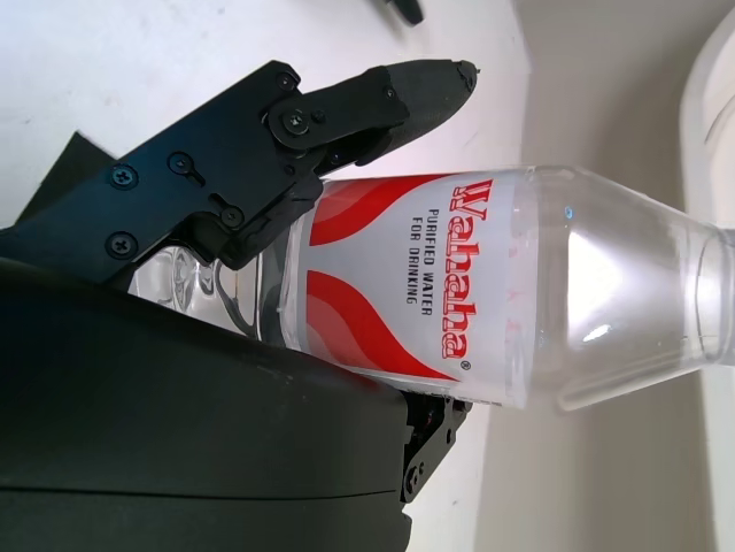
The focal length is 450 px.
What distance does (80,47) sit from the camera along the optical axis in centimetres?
18.0

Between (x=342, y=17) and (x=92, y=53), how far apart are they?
0.693 ft

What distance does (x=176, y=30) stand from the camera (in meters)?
0.219

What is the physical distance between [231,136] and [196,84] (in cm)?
18.4

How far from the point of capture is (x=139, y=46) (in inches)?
7.98

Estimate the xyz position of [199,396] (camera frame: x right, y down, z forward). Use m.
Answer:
(-0.023, 0.015, 0.057)

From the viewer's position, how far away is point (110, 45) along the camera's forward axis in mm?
191

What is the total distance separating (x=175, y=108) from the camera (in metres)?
0.219

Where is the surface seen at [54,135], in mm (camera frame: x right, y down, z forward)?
(-125, -55, 173)

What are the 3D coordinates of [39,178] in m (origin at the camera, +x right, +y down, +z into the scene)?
(-0.128, -0.037, 0.169)

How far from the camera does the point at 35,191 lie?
0.551 ft

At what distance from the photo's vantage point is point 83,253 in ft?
0.208

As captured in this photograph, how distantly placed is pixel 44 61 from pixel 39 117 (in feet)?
0.070

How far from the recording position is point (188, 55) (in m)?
0.226

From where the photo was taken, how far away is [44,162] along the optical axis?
17.0cm
